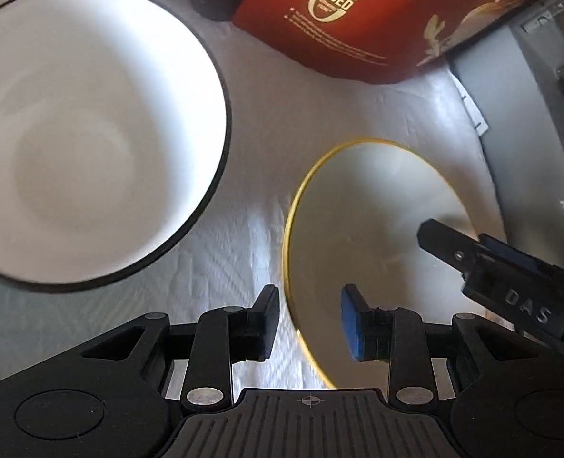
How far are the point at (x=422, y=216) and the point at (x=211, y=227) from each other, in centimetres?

12.5

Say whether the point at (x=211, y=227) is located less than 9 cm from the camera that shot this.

no

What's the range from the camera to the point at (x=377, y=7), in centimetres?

19.9

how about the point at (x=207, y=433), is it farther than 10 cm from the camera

no

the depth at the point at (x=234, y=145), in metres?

0.224

